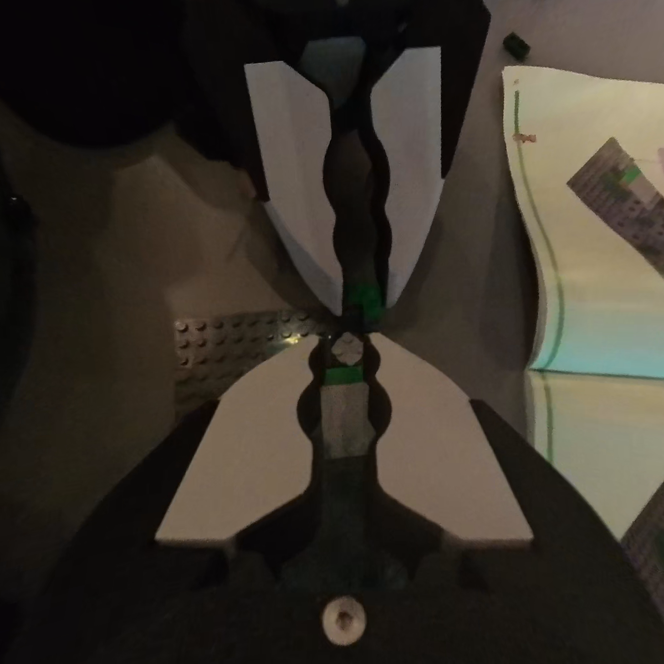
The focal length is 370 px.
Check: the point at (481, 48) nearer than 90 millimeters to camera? nope
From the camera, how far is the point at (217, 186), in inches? around 8.1 inches
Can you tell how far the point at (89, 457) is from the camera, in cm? around 16.0 centimeters
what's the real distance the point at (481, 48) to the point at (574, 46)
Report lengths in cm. around 17.5 centimeters
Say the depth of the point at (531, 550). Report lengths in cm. around 5.7 centimeters
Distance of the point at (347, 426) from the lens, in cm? around 16.0 centimeters
